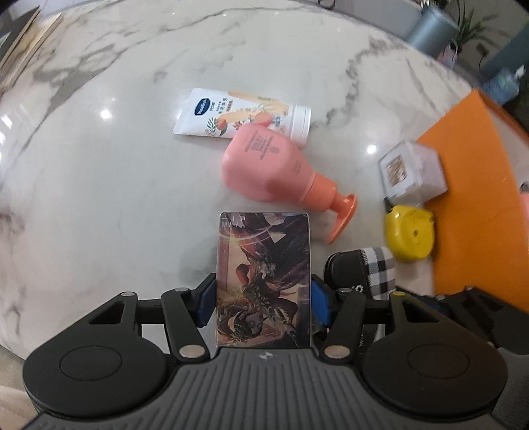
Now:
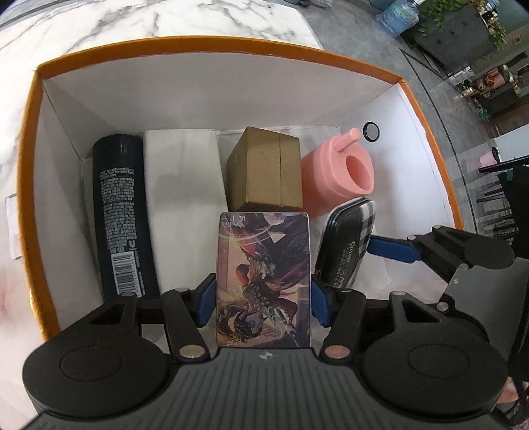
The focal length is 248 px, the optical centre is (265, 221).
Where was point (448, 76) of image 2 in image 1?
out of view
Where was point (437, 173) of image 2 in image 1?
out of view
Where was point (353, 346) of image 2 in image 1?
on the gripper
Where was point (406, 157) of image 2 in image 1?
out of view
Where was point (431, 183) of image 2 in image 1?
out of view
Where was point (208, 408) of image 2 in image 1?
on the gripper
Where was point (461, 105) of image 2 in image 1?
out of view
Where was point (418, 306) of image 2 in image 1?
on the gripper
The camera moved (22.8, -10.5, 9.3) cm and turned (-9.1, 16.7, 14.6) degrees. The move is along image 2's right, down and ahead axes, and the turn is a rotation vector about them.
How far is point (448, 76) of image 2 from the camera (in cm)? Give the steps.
Match in image 1: out of view, so can't triangulate
Depth ~ 218.2 cm
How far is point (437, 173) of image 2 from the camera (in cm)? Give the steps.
Match in image 1: out of view, so can't triangulate
Depth ~ 19.4 cm
